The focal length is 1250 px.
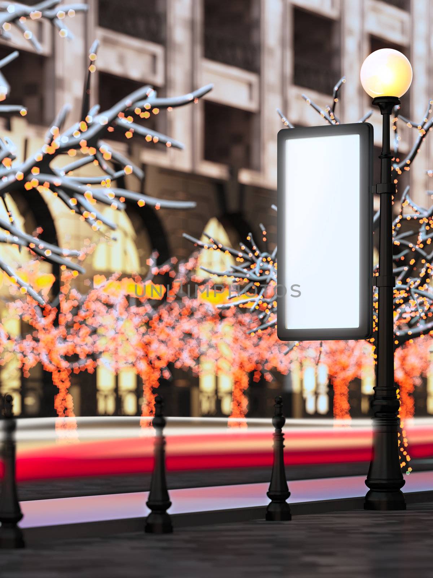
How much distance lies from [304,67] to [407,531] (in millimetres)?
38008

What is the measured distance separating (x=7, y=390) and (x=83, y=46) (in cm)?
1068

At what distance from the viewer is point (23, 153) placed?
35.6 metres

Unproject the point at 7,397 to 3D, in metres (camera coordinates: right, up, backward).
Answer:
(-1.68, -0.87, -10.05)

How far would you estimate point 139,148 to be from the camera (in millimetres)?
40125

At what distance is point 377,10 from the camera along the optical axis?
52531 mm

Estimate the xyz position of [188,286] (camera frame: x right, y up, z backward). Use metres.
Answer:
(-0.95, 0.09, -41.84)

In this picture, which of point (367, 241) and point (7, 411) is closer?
point (7, 411)

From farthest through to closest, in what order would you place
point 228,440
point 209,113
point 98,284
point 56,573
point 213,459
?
point 209,113, point 98,284, point 228,440, point 213,459, point 56,573

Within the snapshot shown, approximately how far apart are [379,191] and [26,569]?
7.18 metres

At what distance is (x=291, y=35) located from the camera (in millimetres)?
47562

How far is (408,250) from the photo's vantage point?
22.8 m

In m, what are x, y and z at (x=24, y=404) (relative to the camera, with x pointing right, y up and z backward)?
(-5.66, -3.41, -37.00)

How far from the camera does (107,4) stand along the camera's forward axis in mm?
40312

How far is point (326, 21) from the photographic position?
5028 centimetres

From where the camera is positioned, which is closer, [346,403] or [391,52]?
[391,52]

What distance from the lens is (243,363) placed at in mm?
44094

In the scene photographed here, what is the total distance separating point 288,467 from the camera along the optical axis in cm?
2375

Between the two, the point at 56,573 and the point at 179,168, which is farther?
the point at 179,168

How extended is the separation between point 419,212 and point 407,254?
1933 cm

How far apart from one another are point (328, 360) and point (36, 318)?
12.7 metres

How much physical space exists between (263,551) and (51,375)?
27423 mm

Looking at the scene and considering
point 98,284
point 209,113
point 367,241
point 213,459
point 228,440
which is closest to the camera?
point 367,241
